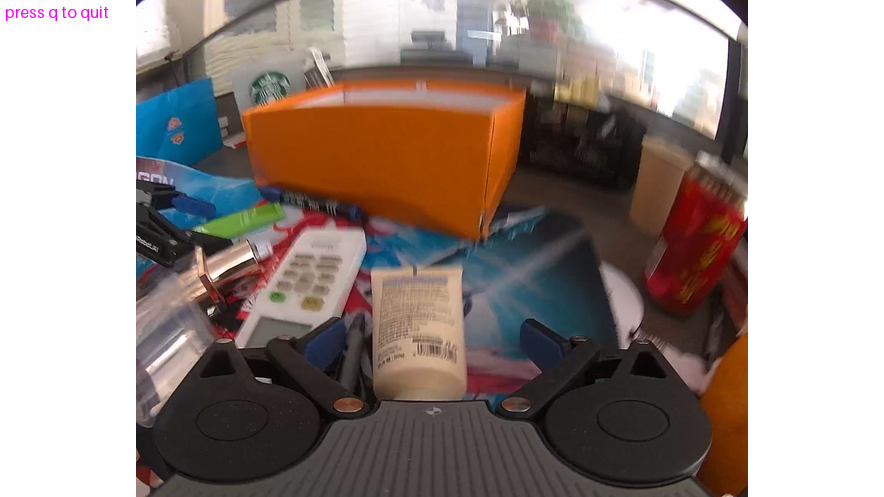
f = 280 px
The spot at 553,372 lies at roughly 0.068 m from the camera.
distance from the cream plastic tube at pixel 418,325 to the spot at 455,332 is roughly 0.019 m
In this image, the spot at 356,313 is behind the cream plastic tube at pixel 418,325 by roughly 0.044 m.
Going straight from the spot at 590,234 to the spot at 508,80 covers 0.299 m.
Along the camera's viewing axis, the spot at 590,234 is 0.252 m out.
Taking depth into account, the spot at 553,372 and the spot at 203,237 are 0.256 m apart.
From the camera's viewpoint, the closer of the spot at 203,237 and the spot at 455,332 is the spot at 455,332.
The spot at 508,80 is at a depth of 0.392 m.
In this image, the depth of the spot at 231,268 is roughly 0.167 m.
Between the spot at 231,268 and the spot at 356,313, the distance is 0.097 m.
